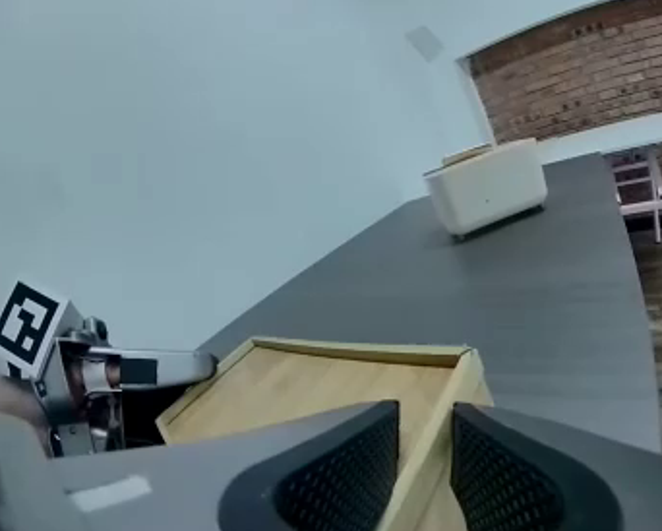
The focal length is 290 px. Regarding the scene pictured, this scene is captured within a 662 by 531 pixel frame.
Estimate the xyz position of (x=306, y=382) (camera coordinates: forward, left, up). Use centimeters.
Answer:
(16.4, 1.6, -6.5)

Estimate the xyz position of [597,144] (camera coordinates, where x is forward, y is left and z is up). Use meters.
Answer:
(0.673, -0.874, 0.438)

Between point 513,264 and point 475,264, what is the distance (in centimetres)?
6.3

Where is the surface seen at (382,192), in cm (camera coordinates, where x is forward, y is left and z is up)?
(110.7, -18.9, 28.3)

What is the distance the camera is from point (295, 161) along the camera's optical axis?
35.24 inches

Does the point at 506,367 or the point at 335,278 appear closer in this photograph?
the point at 506,367

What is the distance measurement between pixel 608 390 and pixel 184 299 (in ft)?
2.46

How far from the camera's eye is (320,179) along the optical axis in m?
0.94

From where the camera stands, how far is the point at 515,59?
1238mm

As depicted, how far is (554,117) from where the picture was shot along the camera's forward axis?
1227 mm

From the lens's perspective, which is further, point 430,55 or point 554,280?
point 430,55

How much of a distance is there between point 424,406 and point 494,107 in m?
1.95

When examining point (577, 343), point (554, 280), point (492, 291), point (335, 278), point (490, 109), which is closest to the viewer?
point (577, 343)

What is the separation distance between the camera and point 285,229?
852mm

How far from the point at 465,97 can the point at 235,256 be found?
1.51 meters

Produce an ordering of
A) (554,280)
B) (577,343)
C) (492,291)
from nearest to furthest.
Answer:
(577,343)
(554,280)
(492,291)

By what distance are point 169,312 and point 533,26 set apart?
1.95 m

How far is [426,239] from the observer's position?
0.59 meters

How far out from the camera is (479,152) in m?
0.49

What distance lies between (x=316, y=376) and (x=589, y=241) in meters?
0.34

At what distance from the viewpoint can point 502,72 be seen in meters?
1.33

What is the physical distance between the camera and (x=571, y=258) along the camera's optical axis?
0.831 feet

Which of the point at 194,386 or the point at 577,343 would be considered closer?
the point at 577,343
